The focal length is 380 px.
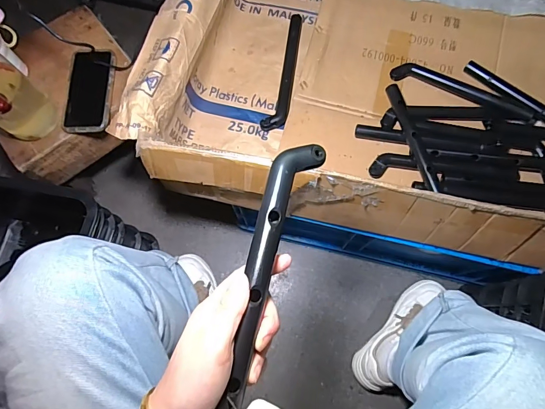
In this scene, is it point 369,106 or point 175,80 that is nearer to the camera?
point 175,80

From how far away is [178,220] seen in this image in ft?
2.87

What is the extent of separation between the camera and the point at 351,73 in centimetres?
68.9

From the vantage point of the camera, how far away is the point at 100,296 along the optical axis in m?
0.40

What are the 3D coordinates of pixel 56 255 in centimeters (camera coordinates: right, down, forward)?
(-22.3, 5.2, 39.9)

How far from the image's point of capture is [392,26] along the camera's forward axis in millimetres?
701

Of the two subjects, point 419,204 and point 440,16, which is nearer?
point 419,204

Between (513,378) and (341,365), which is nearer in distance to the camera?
(513,378)

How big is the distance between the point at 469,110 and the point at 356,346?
505 mm

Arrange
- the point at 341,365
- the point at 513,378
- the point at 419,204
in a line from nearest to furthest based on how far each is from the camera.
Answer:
the point at 513,378, the point at 419,204, the point at 341,365

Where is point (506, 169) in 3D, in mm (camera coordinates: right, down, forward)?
(385, -57, 609)

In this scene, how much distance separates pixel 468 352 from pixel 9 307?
466mm

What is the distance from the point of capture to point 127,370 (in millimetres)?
410

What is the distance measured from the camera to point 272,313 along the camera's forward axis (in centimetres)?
31.1

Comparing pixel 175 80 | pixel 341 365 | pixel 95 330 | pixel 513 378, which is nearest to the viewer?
pixel 513 378

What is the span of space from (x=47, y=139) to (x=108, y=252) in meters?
0.34

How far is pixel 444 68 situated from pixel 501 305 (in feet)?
1.40

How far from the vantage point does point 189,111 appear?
0.67 m

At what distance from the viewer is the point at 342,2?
706mm

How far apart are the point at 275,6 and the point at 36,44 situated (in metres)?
0.47

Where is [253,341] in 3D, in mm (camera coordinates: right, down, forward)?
(-14, 107, 300)

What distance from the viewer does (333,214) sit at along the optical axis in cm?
60.1

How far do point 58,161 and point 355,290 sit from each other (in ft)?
2.10
